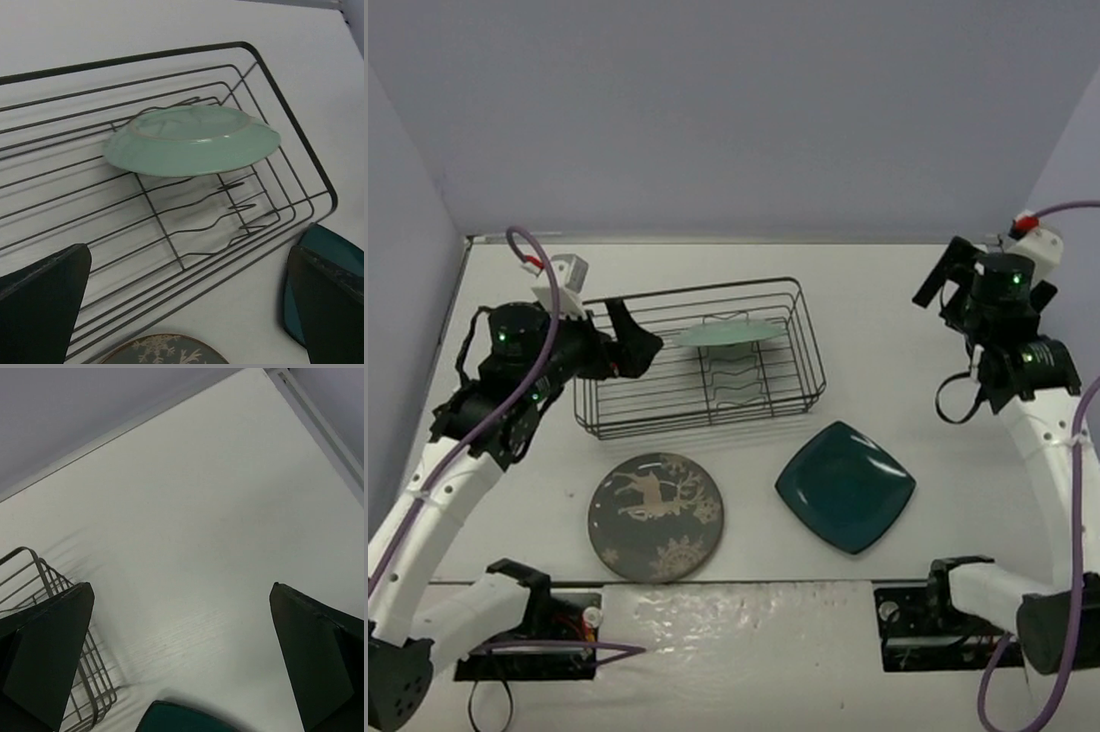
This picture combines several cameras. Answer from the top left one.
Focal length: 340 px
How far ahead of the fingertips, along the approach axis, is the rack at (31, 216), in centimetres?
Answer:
14.9
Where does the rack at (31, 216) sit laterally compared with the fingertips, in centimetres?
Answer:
left 18.2
